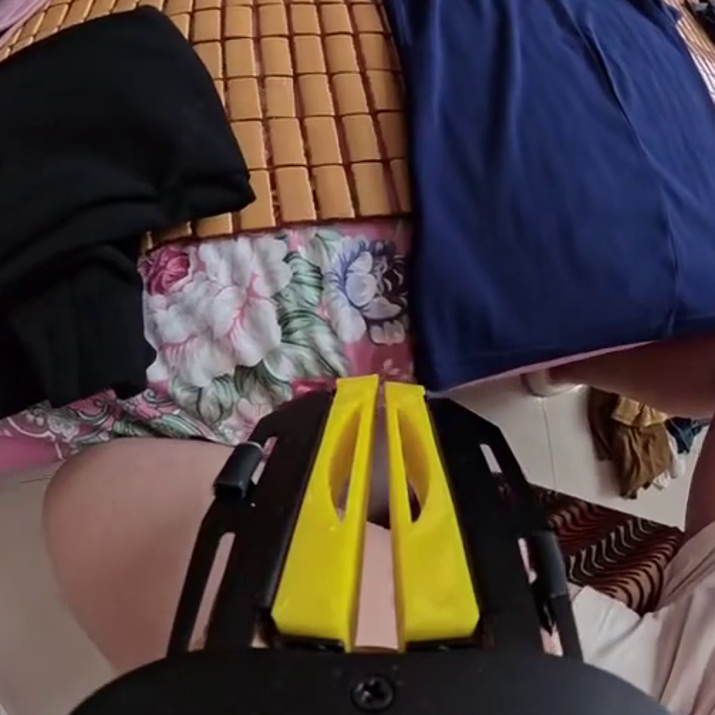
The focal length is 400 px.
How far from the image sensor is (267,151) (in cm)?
27.3

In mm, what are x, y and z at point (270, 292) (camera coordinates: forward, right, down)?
(265, -58, -44)

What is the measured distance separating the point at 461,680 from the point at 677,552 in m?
0.473

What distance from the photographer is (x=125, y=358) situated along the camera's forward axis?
19.1 centimetres

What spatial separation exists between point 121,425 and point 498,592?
285 mm

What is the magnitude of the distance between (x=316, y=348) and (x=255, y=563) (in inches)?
8.16

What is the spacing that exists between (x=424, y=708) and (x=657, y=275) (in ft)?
1.371

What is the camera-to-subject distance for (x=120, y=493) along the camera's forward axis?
0.220m

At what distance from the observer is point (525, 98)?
304 mm

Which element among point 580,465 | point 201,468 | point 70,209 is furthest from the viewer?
point 580,465

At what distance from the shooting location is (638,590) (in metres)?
0.305

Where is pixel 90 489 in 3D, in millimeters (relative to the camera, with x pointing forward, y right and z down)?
(223, -178, 84)

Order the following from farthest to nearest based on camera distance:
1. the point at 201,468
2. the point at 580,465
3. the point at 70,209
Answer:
the point at 580,465 → the point at 201,468 → the point at 70,209

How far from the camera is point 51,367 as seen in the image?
0.185 metres

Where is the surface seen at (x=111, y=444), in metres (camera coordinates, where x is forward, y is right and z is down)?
(0.258, -0.180, 0.060)

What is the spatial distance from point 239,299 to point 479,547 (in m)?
0.229

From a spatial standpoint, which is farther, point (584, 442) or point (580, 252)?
point (584, 442)

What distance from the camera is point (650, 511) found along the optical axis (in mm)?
977

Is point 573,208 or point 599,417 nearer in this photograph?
point 573,208

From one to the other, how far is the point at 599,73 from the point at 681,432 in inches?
42.07

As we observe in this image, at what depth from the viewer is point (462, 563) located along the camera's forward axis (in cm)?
6.7

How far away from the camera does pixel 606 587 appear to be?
32.1 cm
